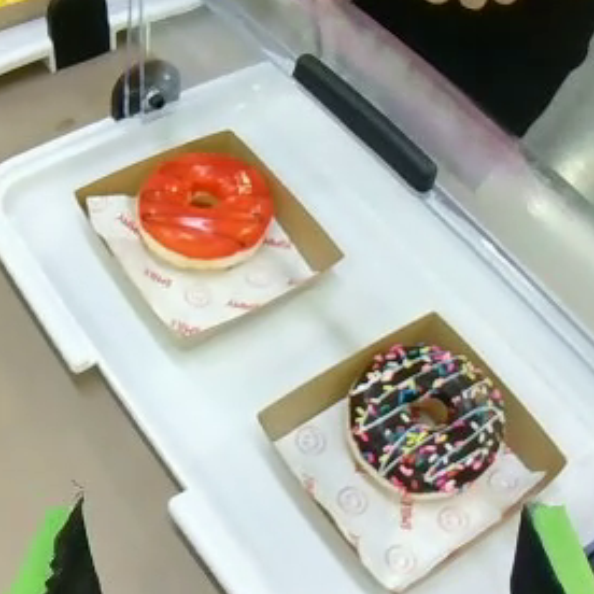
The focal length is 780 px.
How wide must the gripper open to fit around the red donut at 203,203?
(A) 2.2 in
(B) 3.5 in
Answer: B
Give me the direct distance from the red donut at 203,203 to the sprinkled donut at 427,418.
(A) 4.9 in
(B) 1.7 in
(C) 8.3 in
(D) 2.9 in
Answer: C
